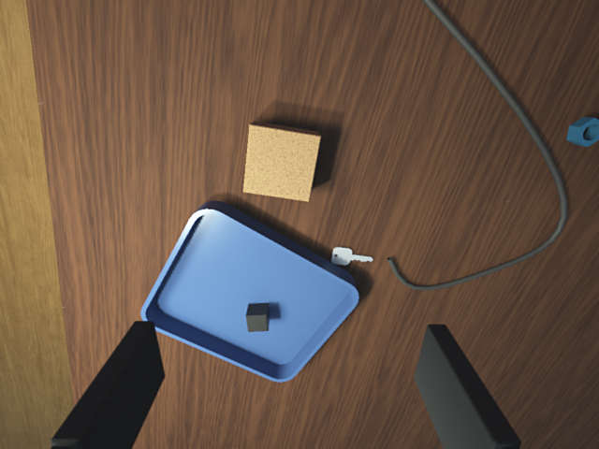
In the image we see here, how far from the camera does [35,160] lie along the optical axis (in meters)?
1.06

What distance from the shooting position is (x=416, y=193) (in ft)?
1.16

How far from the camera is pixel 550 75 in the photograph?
1.006 ft

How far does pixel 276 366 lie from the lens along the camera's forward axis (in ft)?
1.47

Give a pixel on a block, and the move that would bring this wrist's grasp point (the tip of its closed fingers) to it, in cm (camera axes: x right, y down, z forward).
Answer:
(257, 317), offset (-5.0, 7.6, 28.3)

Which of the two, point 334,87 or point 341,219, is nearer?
point 334,87

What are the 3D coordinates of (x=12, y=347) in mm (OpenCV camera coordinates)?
(-1316, 565, 1397)

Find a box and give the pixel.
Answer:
(281, 161)

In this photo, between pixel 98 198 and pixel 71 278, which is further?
pixel 71 278

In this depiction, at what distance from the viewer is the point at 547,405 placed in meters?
0.50

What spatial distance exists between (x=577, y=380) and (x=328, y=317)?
422 mm

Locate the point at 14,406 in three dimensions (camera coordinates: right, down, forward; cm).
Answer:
(-145.2, 92.8, 155.2)

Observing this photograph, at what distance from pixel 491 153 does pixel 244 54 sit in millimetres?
283

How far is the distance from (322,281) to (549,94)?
31.9 cm

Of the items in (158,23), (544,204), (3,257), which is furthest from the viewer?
(3,257)

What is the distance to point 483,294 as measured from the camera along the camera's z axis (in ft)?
1.35

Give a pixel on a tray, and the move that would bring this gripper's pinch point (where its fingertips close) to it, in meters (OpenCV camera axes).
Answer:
(241, 279), offset (-0.072, 0.029, 0.292)

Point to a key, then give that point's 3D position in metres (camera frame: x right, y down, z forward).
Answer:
(346, 255), at (0.059, 0.039, 0.382)

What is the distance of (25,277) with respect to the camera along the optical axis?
1250 millimetres

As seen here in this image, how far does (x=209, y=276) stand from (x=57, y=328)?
1.42 metres

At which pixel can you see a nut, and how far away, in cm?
(578, 131), 31.6 cm

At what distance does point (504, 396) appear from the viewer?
0.49m
